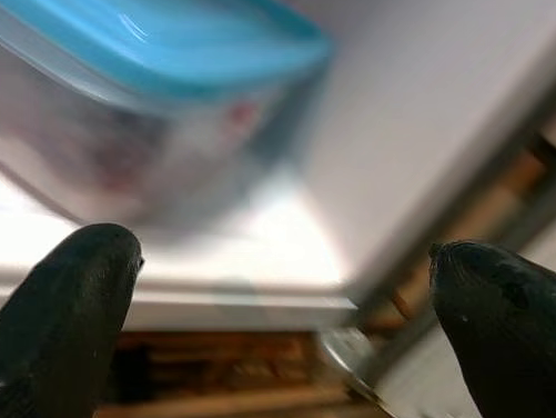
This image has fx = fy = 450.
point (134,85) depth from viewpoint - 119 mm.
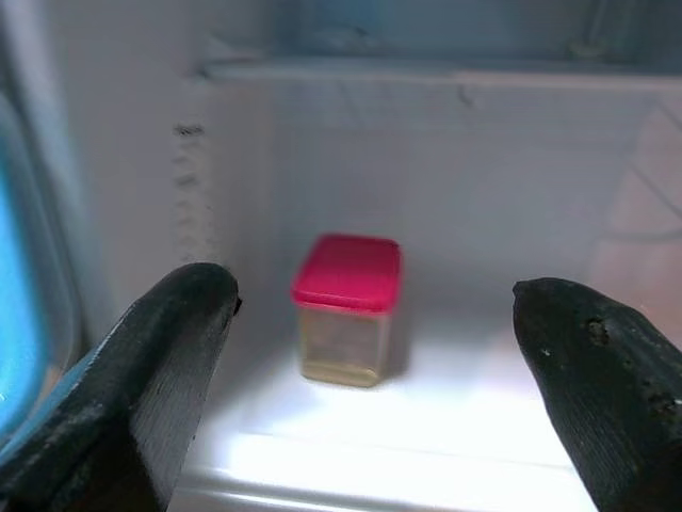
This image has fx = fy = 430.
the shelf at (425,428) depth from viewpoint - 253 mm.
